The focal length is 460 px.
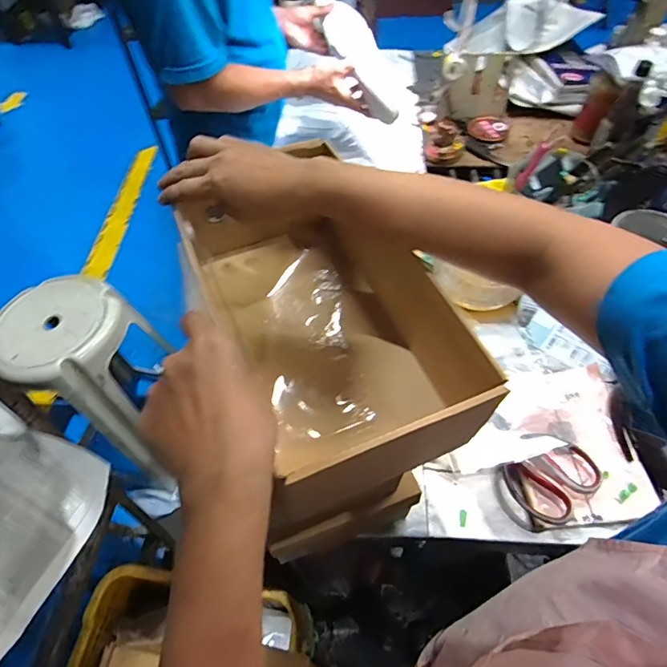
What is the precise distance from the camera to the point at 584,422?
0.623 metres

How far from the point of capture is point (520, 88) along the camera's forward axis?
1100 mm

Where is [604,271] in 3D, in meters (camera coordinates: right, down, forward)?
(0.174, -0.040, 0.298)

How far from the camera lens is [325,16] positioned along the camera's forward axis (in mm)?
1003

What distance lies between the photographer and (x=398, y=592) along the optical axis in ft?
3.863

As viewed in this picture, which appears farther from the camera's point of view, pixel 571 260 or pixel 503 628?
pixel 571 260

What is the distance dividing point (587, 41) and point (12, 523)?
4.997 ft

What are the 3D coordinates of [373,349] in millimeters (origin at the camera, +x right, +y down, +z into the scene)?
(39, 16, 460)

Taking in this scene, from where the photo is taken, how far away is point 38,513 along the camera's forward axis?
0.574m

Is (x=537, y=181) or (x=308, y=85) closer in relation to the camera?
(x=537, y=181)

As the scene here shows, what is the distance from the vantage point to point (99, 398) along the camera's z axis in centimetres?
101.4

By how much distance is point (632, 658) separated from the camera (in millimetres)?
178

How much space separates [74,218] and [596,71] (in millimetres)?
2112

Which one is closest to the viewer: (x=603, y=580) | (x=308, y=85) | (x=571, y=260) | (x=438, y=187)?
(x=603, y=580)

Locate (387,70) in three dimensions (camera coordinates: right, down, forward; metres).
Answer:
(0.132, -0.640, 1.125)

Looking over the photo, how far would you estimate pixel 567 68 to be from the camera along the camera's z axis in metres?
1.073

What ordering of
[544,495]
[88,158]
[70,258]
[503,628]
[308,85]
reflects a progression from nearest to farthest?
[503,628]
[544,495]
[308,85]
[70,258]
[88,158]

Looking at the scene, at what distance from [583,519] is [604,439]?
0.110m

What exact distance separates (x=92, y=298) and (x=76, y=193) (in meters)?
1.510

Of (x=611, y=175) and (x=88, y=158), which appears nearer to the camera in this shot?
(x=611, y=175)

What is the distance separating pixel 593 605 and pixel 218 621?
0.586 feet

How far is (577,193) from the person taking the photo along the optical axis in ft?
2.436

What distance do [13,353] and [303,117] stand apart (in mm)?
838
